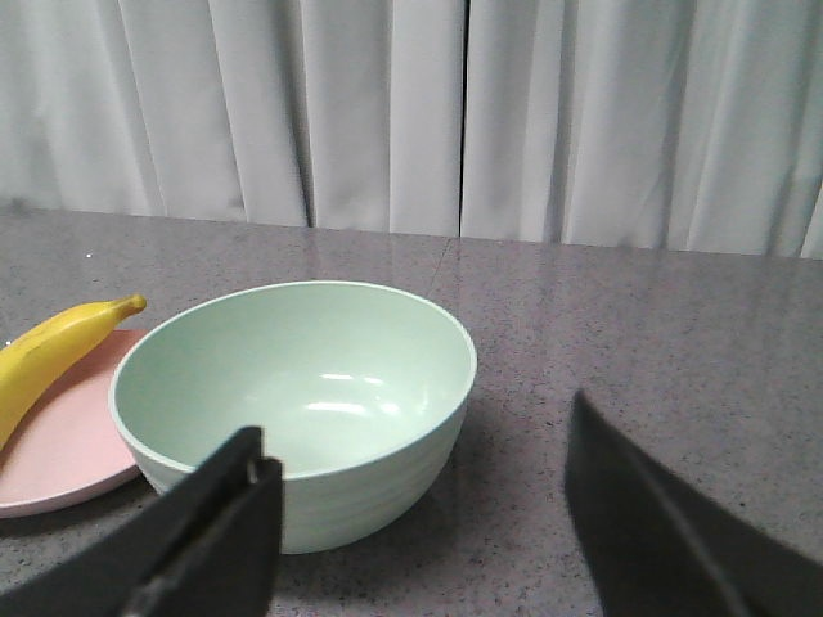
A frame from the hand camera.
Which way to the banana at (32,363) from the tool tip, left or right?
Left
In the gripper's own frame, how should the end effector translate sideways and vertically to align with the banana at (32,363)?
27.5 cm left; 13.8 cm down
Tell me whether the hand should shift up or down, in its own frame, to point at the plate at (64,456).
Down
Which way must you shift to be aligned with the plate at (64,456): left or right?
Left
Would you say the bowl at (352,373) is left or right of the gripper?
Left
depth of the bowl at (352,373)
About 44.5 cm
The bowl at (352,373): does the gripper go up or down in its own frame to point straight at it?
Down
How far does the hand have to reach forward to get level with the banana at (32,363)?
About 31.4 cm
